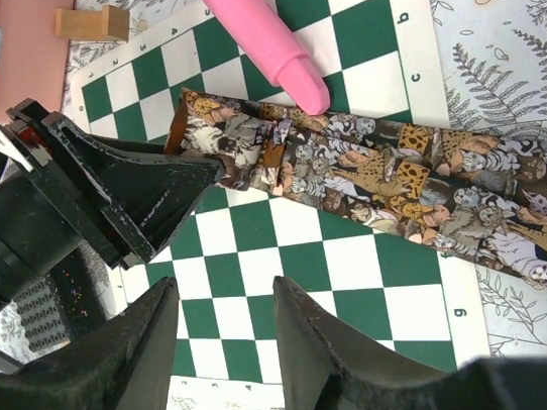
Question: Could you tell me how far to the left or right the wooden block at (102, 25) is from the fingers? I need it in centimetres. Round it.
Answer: From here, 11 centimetres left.

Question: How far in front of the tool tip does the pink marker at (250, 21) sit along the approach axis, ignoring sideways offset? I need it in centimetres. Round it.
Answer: Close to 21 centimetres.

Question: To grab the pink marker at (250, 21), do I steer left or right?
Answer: Looks like right.

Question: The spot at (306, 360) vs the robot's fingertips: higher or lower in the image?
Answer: The spot at (306, 360) is lower in the image.

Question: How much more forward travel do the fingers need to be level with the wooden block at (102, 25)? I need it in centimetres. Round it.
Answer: Something like 30 centimetres.

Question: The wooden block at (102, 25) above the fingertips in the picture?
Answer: Yes.

